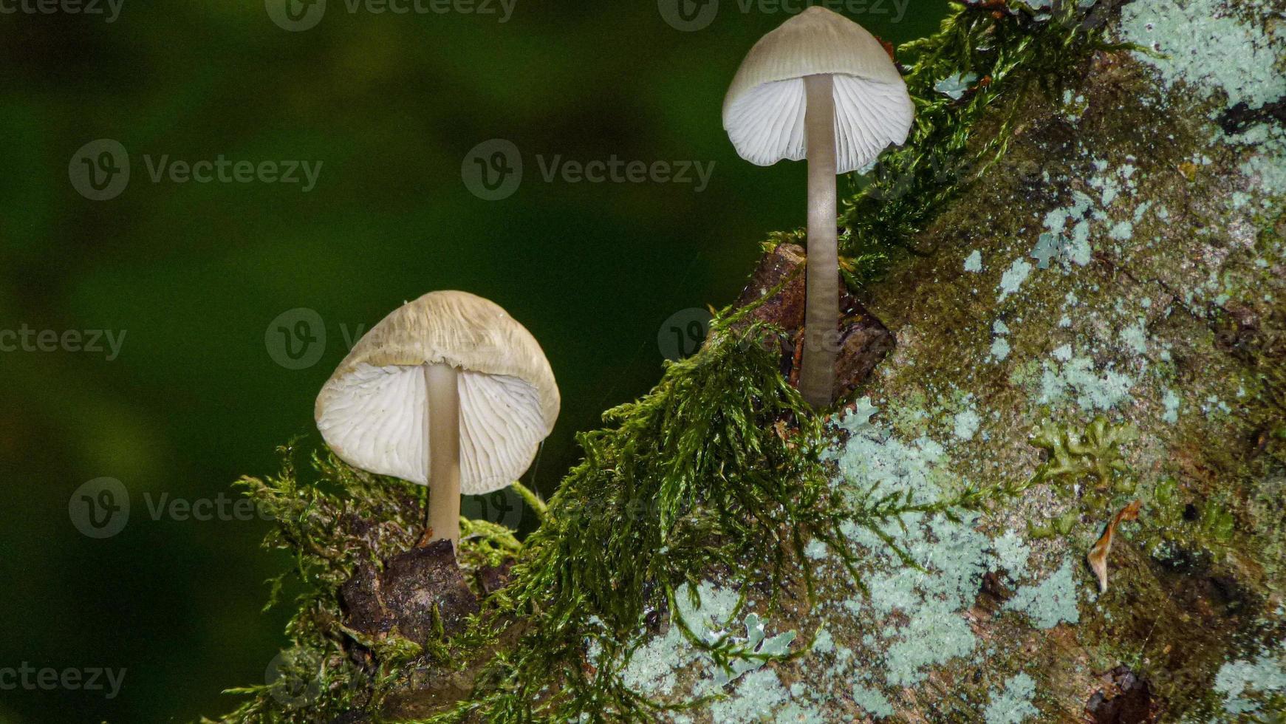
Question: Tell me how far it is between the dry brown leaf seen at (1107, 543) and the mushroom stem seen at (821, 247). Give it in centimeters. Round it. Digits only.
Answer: 6

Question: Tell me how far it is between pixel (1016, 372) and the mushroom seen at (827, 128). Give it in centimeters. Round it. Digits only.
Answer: 6

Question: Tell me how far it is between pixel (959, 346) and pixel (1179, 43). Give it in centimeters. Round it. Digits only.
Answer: 5

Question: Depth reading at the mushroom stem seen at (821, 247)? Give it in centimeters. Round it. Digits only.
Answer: 15

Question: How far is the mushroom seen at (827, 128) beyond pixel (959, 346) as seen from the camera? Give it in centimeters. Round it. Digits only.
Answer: 3

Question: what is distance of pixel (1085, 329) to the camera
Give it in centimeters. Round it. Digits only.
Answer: 13

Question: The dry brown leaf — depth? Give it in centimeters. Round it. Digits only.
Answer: 12

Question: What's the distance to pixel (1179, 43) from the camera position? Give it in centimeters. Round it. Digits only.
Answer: 13

